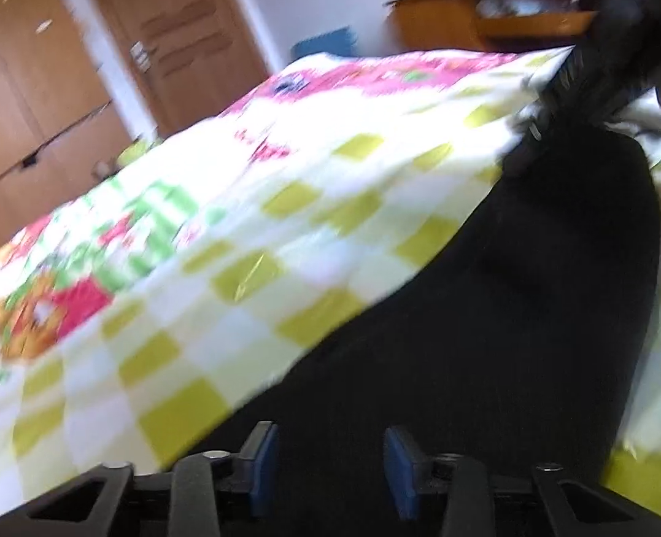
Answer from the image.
the point at (245, 32) depth estimate - 2792 mm
camera proximity the point at (304, 293) vs the point at (190, 150) - the point at (304, 293)
the point at (515, 417) camera range - 160 mm
viewer distance to the point at (253, 19) - 2797 mm
viewer distance to the point at (160, 134) - 2595 mm
the point at (294, 88) camera depth - 1171 mm
